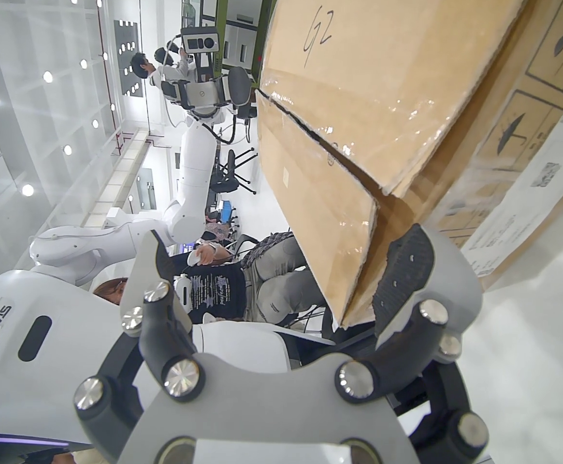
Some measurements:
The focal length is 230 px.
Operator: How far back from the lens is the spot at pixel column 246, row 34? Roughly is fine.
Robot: I'd estimate 155 cm.
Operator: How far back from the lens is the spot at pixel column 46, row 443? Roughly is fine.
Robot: I'd estimate 29 cm.
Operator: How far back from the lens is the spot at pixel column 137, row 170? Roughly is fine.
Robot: I'd estimate 554 cm.
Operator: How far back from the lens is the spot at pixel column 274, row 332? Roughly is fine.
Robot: I'd estimate 55 cm.
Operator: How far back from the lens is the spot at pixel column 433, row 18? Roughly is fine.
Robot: I'd estimate 8 cm.
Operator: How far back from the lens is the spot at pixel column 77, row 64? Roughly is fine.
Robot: I'd estimate 447 cm.
